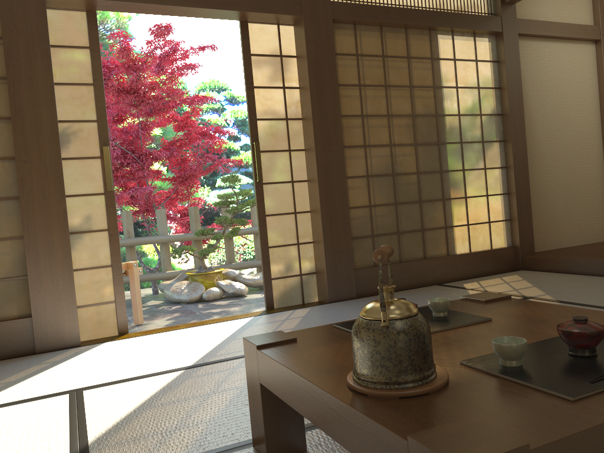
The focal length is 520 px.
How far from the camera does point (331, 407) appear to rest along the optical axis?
3.61ft

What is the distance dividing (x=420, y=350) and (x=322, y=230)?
3.01m

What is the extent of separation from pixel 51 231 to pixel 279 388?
8.09 ft

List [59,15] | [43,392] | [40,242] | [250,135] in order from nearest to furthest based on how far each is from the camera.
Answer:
[43,392] → [40,242] → [59,15] → [250,135]

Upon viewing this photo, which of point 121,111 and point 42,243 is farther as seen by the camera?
point 121,111

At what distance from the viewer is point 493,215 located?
490 centimetres

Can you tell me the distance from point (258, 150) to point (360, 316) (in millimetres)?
3004

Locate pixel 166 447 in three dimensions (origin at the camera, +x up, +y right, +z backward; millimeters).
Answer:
(-721, -442, -1707)

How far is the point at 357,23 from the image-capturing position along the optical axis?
169 inches

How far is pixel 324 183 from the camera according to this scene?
407 centimetres

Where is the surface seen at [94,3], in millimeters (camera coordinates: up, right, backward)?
(1475, -1373, -3465)

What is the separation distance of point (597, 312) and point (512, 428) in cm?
91

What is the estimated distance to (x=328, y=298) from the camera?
4.08m

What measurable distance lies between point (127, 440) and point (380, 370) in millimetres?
1142

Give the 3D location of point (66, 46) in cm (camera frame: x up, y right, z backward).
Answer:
(121, -158, -351)

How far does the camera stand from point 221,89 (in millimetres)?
10251

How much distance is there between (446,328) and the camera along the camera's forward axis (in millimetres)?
1541

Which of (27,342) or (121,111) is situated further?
(121,111)

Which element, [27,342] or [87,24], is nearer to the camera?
[27,342]

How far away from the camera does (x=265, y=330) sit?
3.30 metres

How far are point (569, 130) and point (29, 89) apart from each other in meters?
4.86

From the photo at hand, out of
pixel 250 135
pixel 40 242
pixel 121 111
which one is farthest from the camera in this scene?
pixel 121 111

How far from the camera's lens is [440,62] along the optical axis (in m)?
4.67
